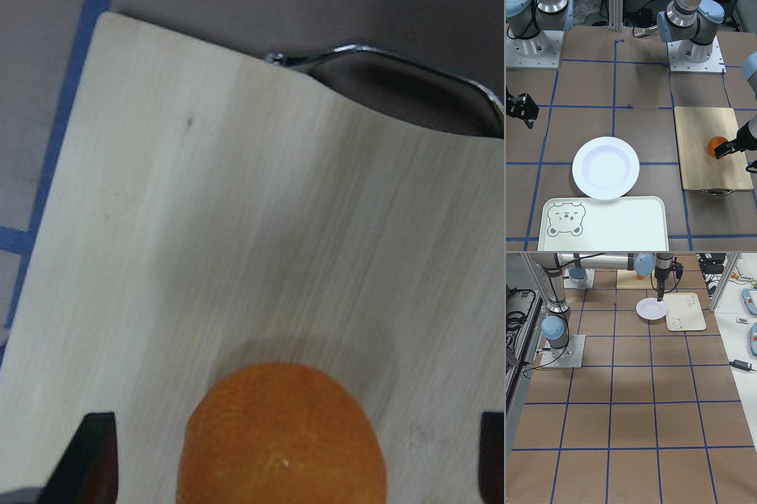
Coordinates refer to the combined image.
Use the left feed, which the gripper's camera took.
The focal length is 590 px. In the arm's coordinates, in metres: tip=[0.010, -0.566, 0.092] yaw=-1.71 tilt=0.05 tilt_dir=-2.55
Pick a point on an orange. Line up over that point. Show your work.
Orange: pixel (282, 444)
Where the gripper would land: (272, 326)
Offset right in the picture ≈ -0.002 m
Offset up in the picture ≈ -0.017 m
Picture right, in the arm's axes = (cos(yaw), sin(yaw)) = (cos(-1.71), sin(-1.71)) = (-0.139, -0.990)
Picture up, in the arm's axes = (-sin(yaw), cos(yaw)) = (0.990, -0.139)
Move = offset right × picture right + offset up × picture up = -0.002 × (-0.139, -0.990) + (-0.017) × (0.990, -0.139) = (-0.017, 0.004) m
New position = tip + move = (0.010, -0.566) + (-0.017, 0.004) = (-0.007, -0.562) m
Distance to move = √((-0.017)² + 0.004²) = 0.017 m
Lined up before the move (within 0.02 m)? 0.017 < 0.02, so yes
